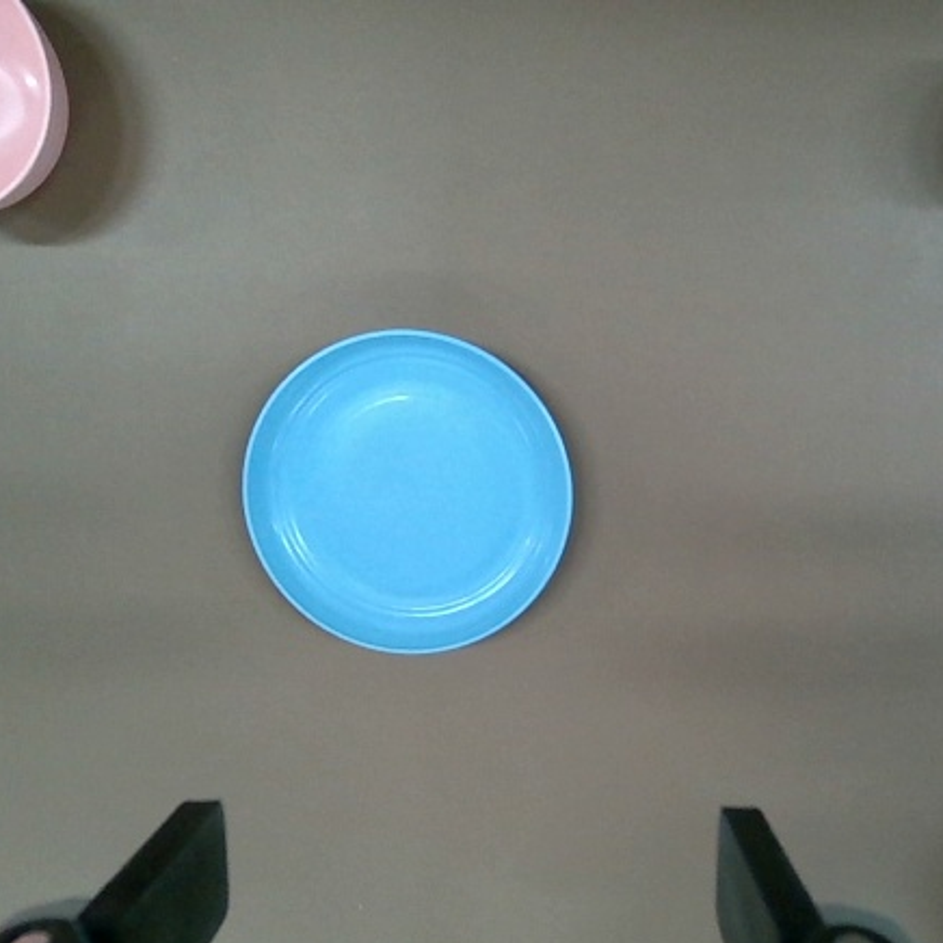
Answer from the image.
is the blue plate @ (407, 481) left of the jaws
yep

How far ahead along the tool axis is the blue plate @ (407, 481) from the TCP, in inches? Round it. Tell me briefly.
The approach depth from the fingertips to the blue plate @ (407, 481) is about 14 inches.

